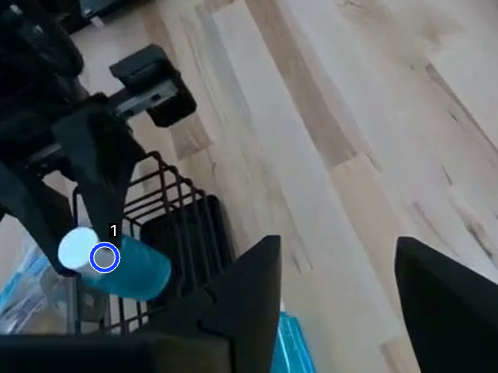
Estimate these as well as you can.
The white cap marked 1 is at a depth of 0.215 m.
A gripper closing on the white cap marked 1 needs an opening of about 0.019 m.
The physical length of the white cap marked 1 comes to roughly 0.029 m.
